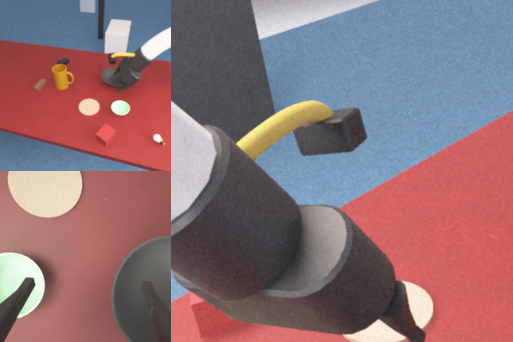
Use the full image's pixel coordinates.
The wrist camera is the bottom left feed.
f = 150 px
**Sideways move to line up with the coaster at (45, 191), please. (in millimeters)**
Roughly 66 millimeters left.

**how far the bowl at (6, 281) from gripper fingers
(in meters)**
Around 0.135 meters, I'd say.

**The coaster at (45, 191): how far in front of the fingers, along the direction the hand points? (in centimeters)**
The coaster at (45, 191): 12.1 centimeters.

